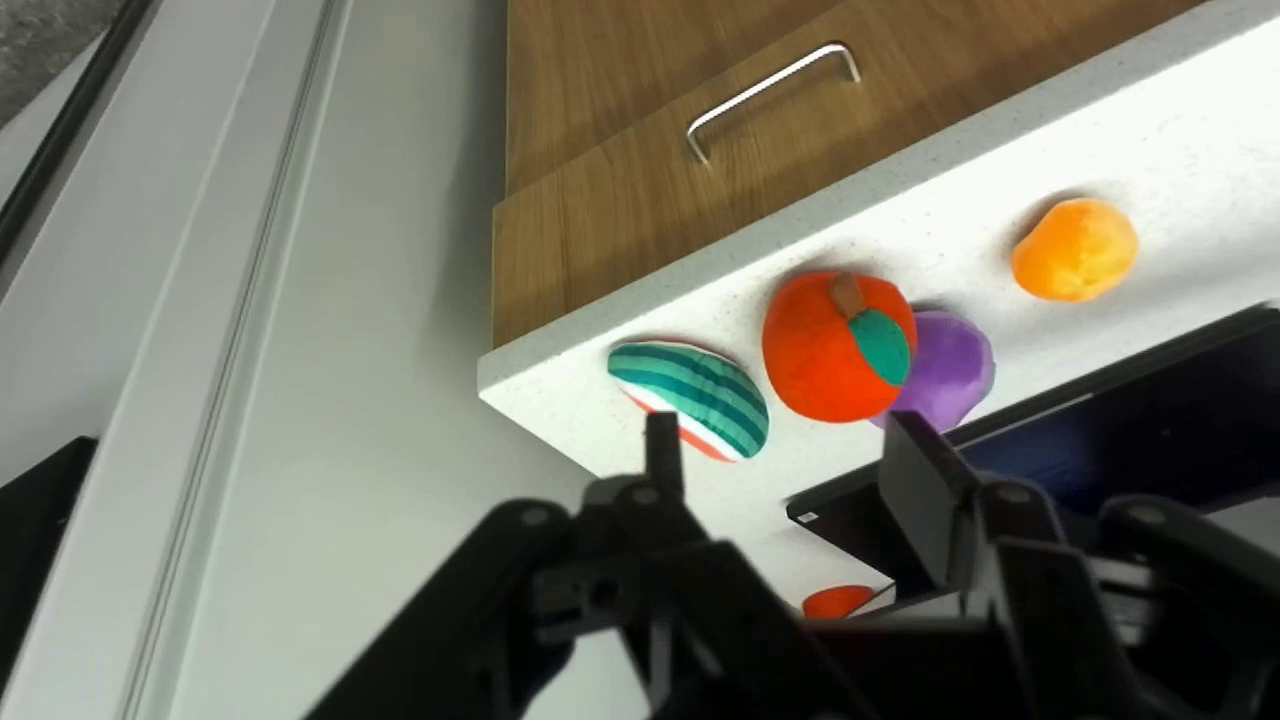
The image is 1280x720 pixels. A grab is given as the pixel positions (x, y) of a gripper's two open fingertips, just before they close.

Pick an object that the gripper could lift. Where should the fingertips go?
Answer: [[992, 278], [1143, 199]]

